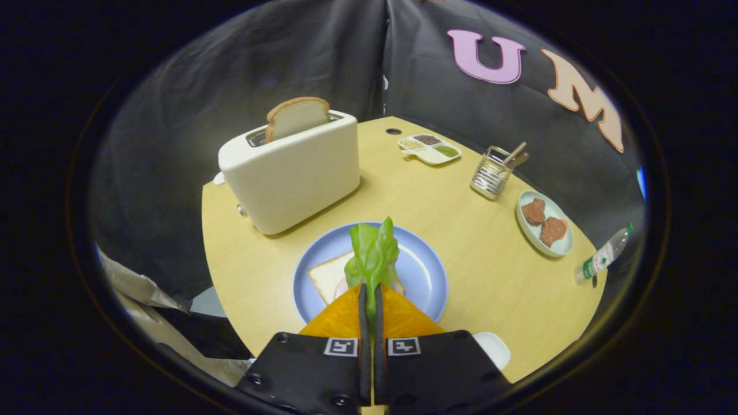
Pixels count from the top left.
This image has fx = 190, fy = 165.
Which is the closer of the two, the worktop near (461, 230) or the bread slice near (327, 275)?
the bread slice
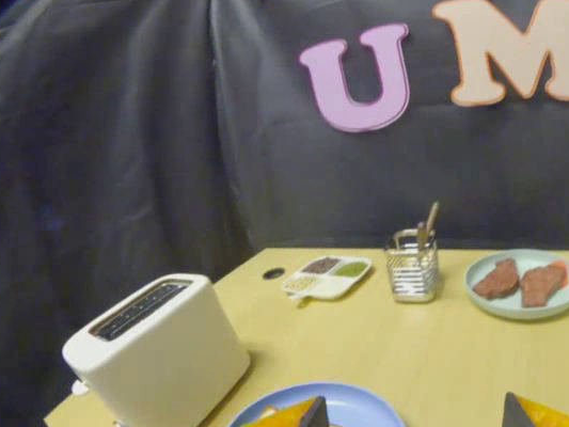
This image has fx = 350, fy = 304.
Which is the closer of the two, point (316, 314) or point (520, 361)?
point (520, 361)
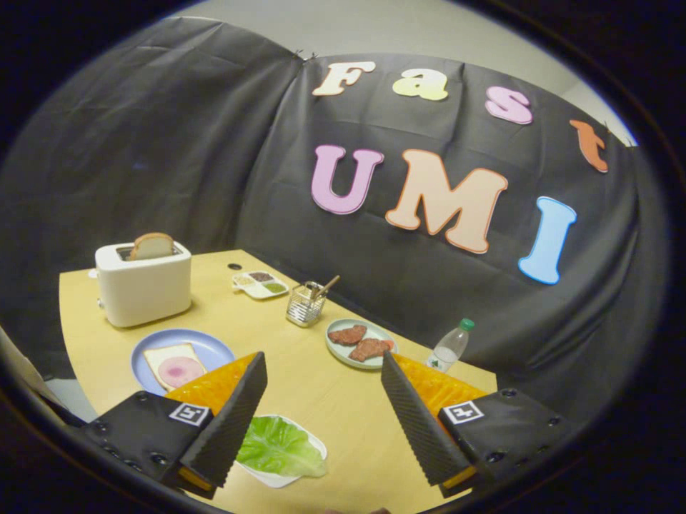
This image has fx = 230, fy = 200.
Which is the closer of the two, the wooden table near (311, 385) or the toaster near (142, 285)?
the toaster
